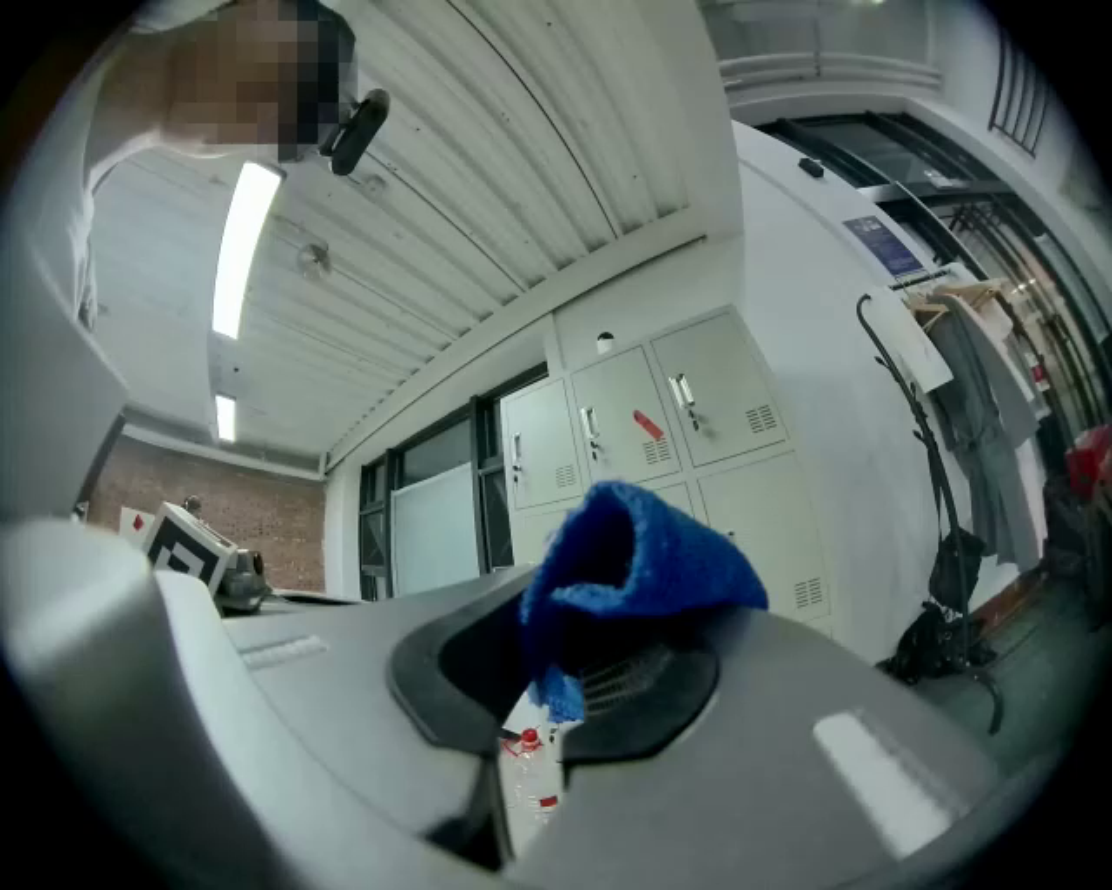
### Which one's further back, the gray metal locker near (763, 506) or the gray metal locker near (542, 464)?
The gray metal locker near (542, 464)

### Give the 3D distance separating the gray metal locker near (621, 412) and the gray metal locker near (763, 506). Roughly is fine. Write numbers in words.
Forty-six centimetres

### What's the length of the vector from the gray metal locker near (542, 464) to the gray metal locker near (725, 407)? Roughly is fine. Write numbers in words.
Fifty-eight centimetres

